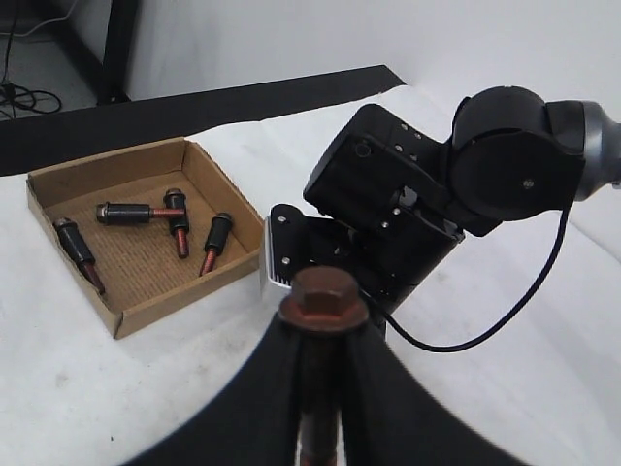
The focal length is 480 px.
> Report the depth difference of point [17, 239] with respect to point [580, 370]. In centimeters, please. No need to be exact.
-16 cm
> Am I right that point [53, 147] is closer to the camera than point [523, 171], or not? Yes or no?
No
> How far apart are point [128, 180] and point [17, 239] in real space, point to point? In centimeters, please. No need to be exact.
11 cm
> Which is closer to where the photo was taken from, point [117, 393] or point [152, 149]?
Point [117, 393]
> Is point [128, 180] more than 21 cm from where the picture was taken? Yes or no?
Yes
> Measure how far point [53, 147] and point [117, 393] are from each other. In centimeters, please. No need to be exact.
26 cm
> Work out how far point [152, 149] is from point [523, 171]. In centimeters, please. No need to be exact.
34 cm
